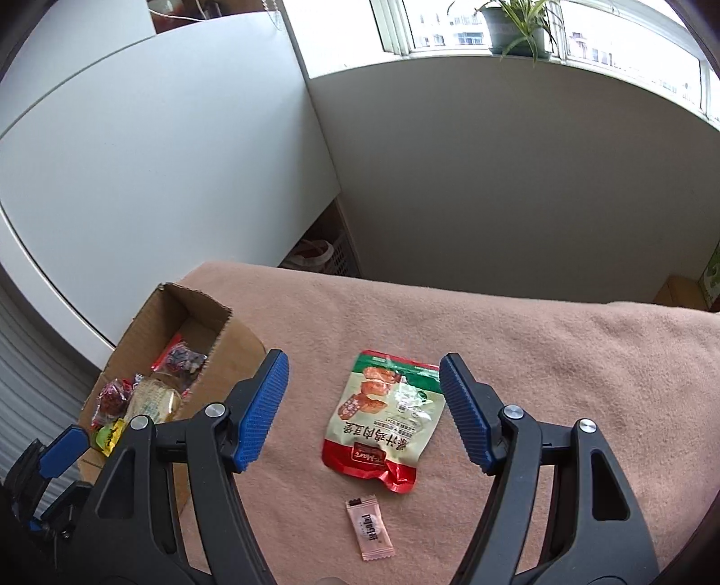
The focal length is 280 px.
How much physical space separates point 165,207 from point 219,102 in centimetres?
20.1

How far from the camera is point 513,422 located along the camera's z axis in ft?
0.219

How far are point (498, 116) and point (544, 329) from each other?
0.433 meters

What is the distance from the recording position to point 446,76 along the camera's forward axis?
1.296 feet

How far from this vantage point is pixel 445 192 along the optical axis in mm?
591

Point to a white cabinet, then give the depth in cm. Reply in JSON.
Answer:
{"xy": [158, 158], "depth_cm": 28.8}

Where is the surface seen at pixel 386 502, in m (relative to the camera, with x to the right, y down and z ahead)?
(0.017, 0.145, 0.142)

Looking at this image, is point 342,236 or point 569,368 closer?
point 569,368

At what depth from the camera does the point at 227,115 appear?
0.370 meters

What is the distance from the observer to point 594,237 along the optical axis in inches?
18.43

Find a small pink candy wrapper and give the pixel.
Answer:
(370, 530)

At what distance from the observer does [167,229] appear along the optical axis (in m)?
0.334

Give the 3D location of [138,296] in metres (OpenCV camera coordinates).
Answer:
(-0.319, 0.017, 0.303)

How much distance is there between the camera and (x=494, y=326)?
20.8cm

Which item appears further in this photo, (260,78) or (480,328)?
(260,78)

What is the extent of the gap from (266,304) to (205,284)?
0.132 meters

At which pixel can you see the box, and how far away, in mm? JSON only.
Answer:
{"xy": [189, 311], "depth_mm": 286}

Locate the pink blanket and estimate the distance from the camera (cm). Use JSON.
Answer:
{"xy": [540, 360], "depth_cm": 17.5}

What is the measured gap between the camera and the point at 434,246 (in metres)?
0.720

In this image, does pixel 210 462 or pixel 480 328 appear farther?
pixel 480 328

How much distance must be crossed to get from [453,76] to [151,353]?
65.2cm
